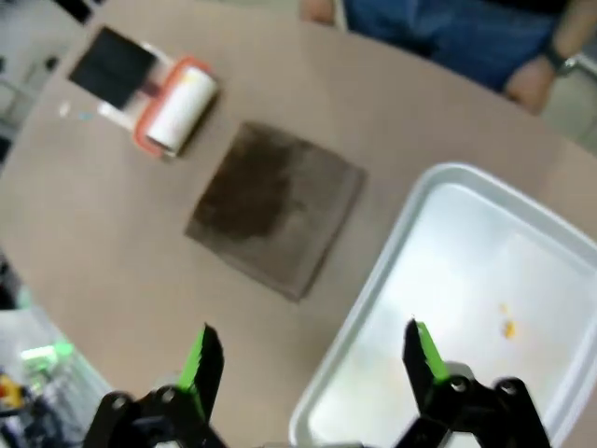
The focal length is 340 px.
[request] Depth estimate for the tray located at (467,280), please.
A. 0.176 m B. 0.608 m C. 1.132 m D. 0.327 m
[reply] D
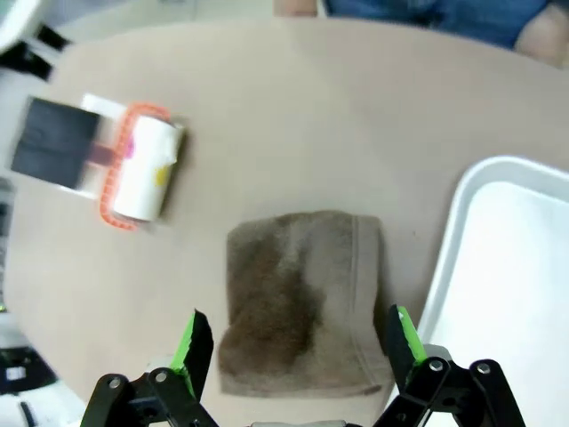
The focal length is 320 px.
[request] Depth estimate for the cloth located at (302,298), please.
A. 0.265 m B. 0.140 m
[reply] A
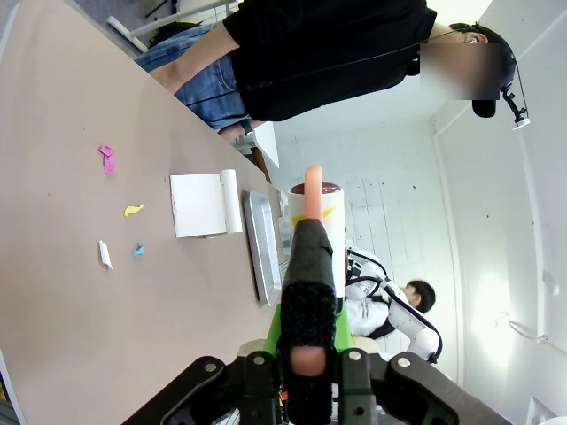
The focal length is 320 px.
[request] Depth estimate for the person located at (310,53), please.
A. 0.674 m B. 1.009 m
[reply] A
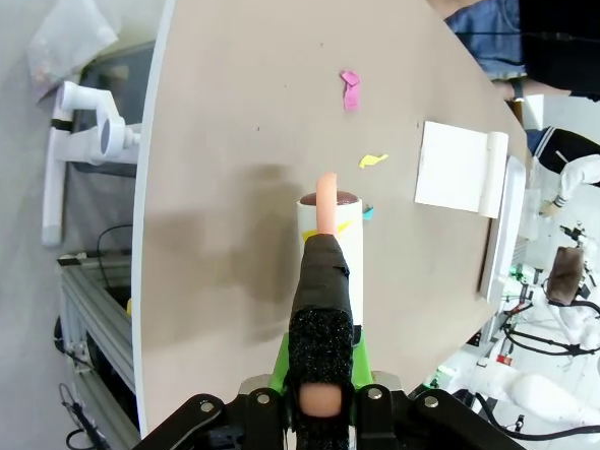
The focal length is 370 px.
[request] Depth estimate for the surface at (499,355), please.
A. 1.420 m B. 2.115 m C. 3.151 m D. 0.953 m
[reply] B
